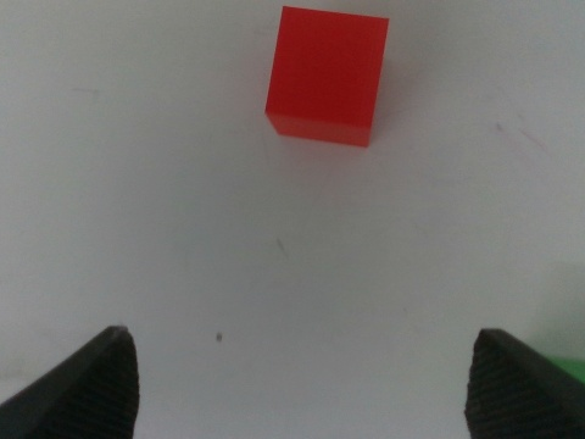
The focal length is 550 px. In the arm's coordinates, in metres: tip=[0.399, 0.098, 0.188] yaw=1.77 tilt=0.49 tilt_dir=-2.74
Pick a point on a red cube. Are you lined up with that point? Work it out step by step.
Red cube: at (326, 74)
Where the gripper would land: (320, 326)
Offset right in the image ≈ 0.005 m
Offset up in the image ≈ 0.113 m
Image right, in the arm's axes = (cos(yaw), sin(yaw)) = (cos(1.77), sin(1.77)) = (-0.198, 0.980)
Image up, in the arm's axes = (-sin(yaw), cos(yaw)) = (-0.980, -0.198)
Move = offset right · image right + offset up · image up = 0.005 · (-0.198, 0.980) + 0.113 · (-0.980, -0.198) = (-0.112, -0.017) m
New position = tip + move = (0.399, 0.098) + (-0.112, -0.017) = (0.287, 0.081) m
Distance to move = √((-0.112)² + (-0.017)²) = 0.113 m
Lined up (within 0.02 m)? 0.113 ≥ 0.02, so no
